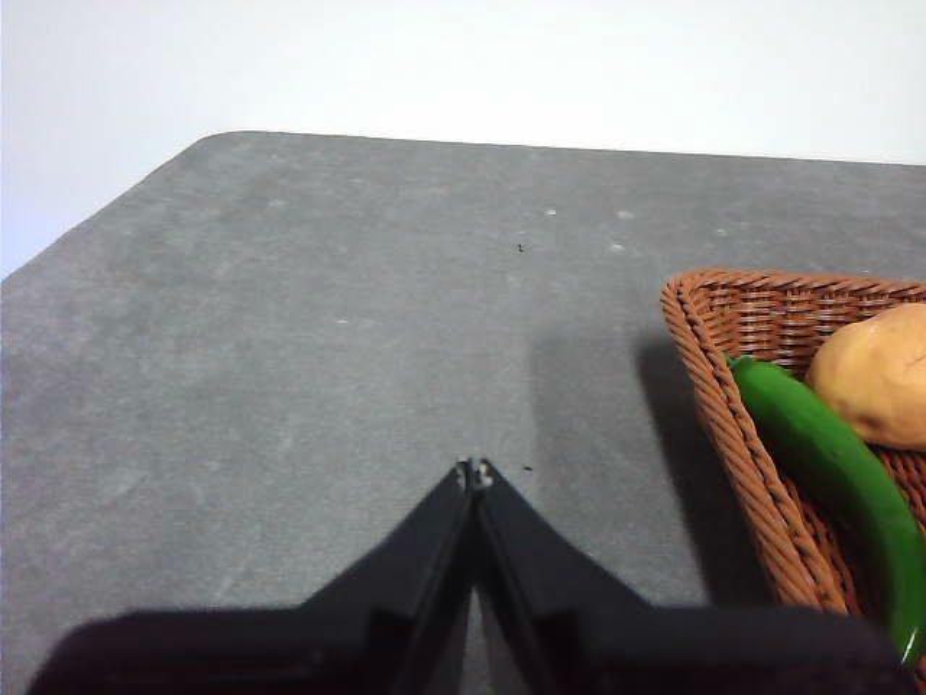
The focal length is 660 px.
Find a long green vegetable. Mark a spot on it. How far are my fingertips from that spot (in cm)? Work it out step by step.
Where the fingertips would meet: at (473, 481), depth: about 13.3 cm
Long green vegetable: at (841, 464), depth: about 25.7 cm
Forward = object depth - fingertip depth = 25.7 - 13.3 = 12.4 cm
Right of the fingertips: about 14.3 cm
Down from the fingertips: about 1.8 cm
Distance = sqrt(forward^2 + right^2 + down^2) = sqrt(12.4^2 + 14.3^2 + 1.8^2) = 19.0 cm
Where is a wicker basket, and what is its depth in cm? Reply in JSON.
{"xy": [750, 437], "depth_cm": 23.6}
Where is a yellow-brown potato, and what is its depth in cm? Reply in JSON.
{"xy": [884, 374], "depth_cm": 28.4}
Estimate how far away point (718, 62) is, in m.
0.685
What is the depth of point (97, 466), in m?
0.288
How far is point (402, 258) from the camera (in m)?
0.479
